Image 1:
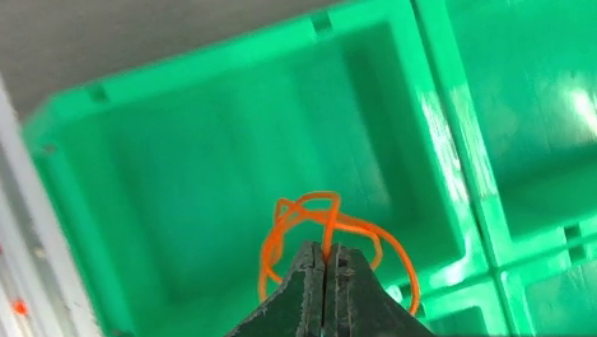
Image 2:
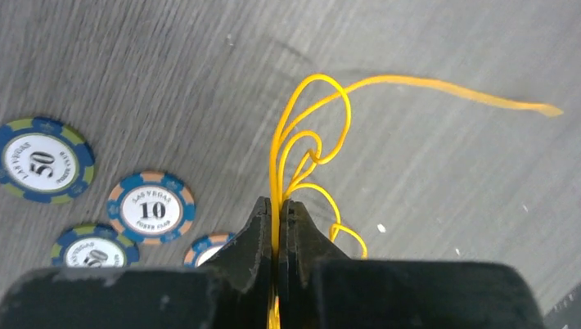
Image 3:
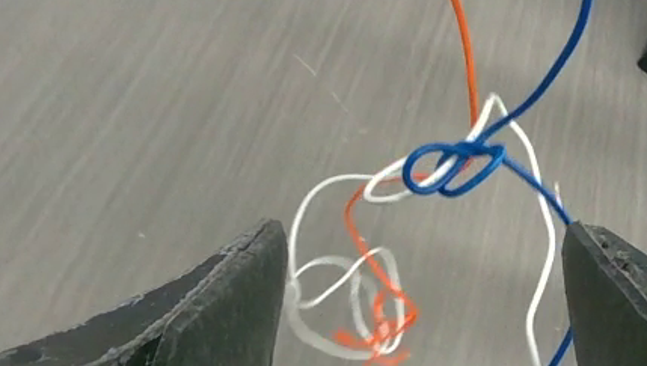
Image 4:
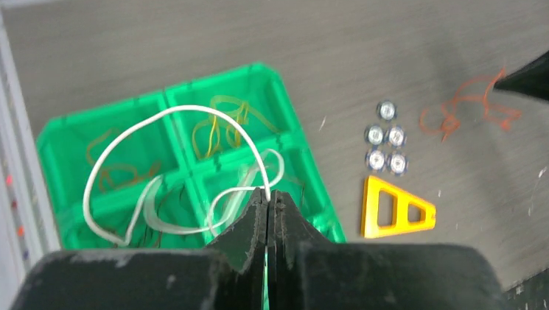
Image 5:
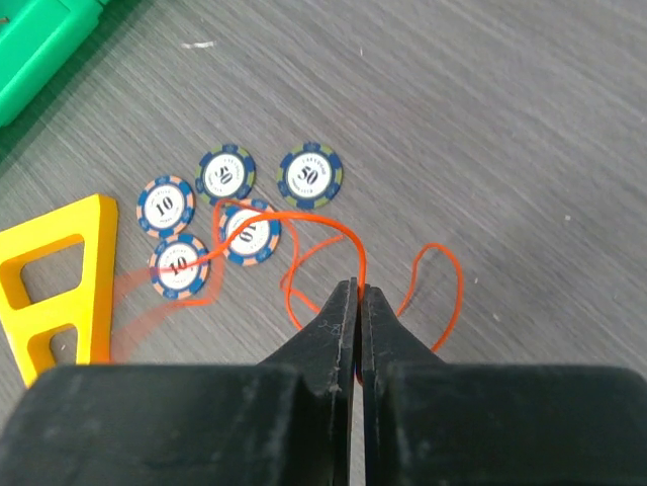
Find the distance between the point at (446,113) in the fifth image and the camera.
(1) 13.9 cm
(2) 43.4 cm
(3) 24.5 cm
(3) 24.5 cm
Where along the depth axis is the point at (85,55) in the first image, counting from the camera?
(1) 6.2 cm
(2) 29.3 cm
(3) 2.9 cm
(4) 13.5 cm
(2) 29.3 cm
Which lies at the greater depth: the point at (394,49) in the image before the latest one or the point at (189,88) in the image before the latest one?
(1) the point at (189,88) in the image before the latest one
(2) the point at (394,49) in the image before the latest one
(2) the point at (394,49) in the image before the latest one
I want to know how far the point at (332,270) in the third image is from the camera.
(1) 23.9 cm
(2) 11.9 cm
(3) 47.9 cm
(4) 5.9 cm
(3) 47.9 cm
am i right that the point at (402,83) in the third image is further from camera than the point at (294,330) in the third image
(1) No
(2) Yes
(2) Yes
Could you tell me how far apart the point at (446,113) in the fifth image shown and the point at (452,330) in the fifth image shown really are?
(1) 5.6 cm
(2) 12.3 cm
(2) 12.3 cm
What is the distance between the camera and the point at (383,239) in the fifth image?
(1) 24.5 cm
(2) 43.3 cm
(1) 24.5 cm
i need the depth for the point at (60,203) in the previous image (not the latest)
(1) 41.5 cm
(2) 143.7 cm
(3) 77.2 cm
(1) 41.5 cm
